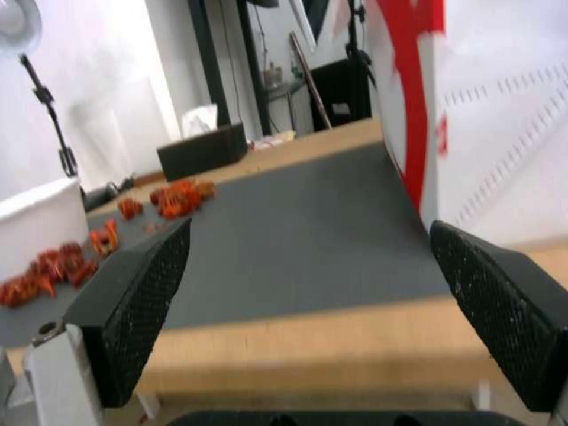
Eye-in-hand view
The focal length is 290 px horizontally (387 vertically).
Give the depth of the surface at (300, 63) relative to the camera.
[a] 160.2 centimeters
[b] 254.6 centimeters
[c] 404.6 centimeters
b

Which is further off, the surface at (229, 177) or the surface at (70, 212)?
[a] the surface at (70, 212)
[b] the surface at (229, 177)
b

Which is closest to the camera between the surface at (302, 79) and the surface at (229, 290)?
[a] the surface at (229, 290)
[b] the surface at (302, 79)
a

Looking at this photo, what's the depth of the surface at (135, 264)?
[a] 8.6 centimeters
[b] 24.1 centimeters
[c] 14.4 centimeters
a

